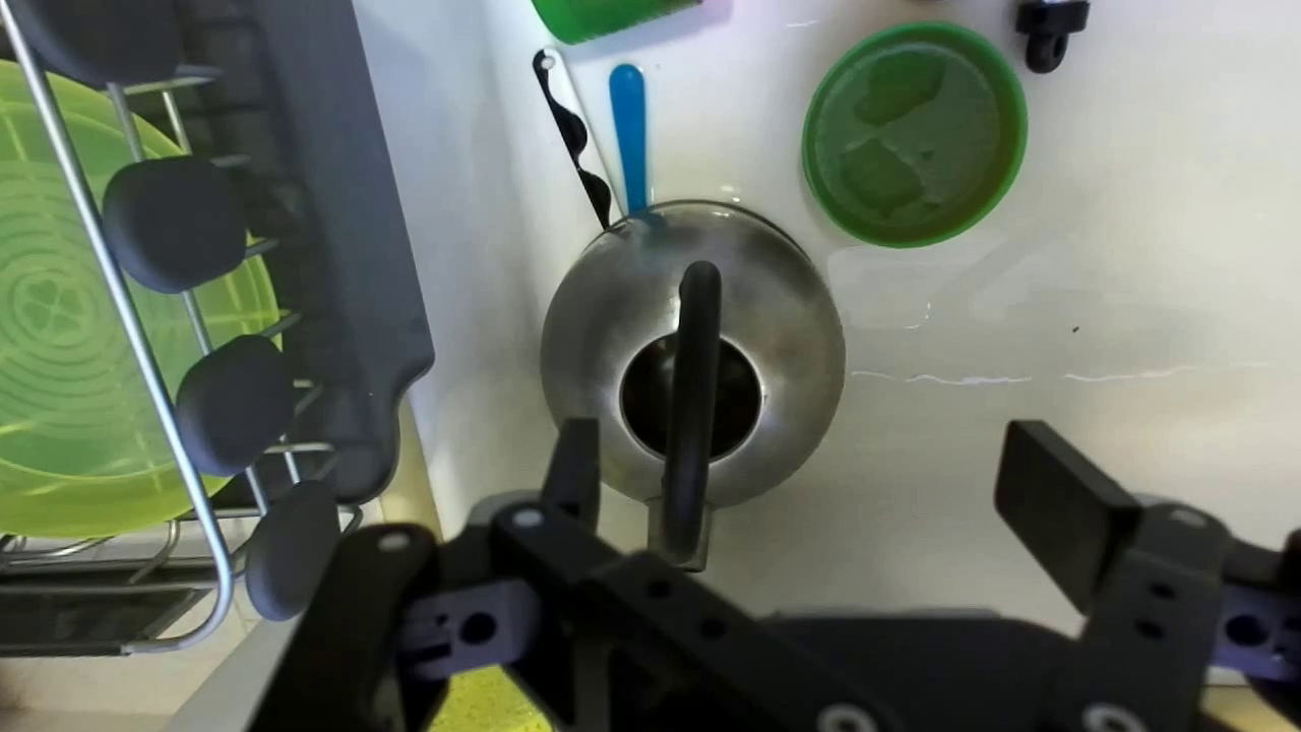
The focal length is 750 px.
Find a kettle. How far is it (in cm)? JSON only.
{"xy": [693, 337], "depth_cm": 30.2}
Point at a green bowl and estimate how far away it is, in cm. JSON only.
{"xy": [915, 125], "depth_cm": 42.8}
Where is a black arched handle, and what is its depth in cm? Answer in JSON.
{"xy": [684, 484], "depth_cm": 29.6}
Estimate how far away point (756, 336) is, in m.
0.388
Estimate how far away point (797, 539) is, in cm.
56.4
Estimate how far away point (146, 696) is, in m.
0.528
